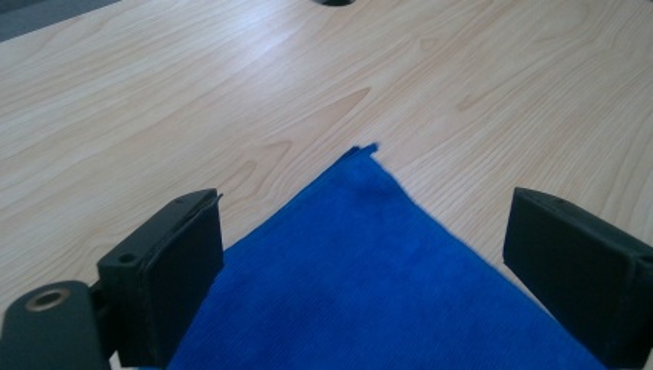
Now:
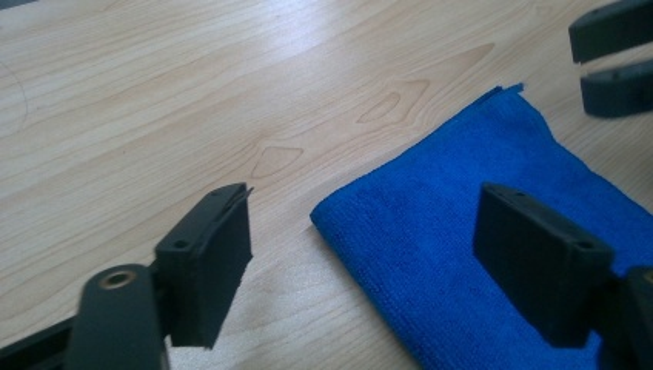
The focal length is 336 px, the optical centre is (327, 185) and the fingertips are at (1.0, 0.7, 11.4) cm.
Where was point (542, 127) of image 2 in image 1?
[397, 190]
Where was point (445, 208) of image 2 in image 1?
[278, 304]
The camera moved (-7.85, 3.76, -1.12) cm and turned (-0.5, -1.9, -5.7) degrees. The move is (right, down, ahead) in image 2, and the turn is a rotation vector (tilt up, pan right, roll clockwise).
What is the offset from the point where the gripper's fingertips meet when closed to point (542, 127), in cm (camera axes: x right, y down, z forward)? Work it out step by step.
Same point in image 1: (397, 190)
Lens distortion: small
Corrected for the turn = (397, 190) rotated by (0.5, 1.9, 5.7) degrees = (408, 195)
Disparity in x = 408 − 542 = -134 px
Pixels from centre = 408 − 327 = 81 px
Depth = (focal length × move right − pixels from centre × move ahead) / disparity = (336 × (-7.85) − 81 × (-1.12)) / (-134) = (-2637.6 − (-90.72)) / (-134) = -2546.88 / (-134) = 19.0 cm
Right of the camera ≈ 12.4 cm
Down from the camera ≈ -3.3 cm
Offset = (right, down, depth) − fingertips = (12.4, -3.3, 19.0) − (1.0, 0.7, 11.4) = (11.4, -4.0, 7.6) cm
If I closed now, would that point be between the fingertips? no
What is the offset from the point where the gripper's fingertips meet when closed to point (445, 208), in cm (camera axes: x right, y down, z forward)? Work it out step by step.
Same point in image 1: (278, 304)
Lens distortion: small
Corrected for the turn = (278, 304) rotated by (0.5, 1.9, 5.7) degrees = (278, 295)
Disparity in x = 278 − 445 = -167 px
Pixels from centre = 278 − 327 = -49 px
Depth = (focal length × move right − pixels from centre × move ahead) / disparity = (336 × (-7.85) − (-49) × (-1.12)) / (-167) = (-2637.6 − 54.88) / (-167) = -2692.48 / (-167) = 16.1 cm
Right of the camera = (x − centre x) × depth / focal length = (445 − 327) × 16.1 / 336 = 5.7 cm
Down from the camera = (y − centre y) × depth / focal length = (208 − 185) × 16.1 / 336 = 1.1 cm
Offset = (right, down, depth) − fingertips = (5.7, 1.1, 16.1) − (1.0, 0.7, 11.4) = (4.7, 0.4, 4.7) cm
If I closed now, would that point be between the fingertips? no
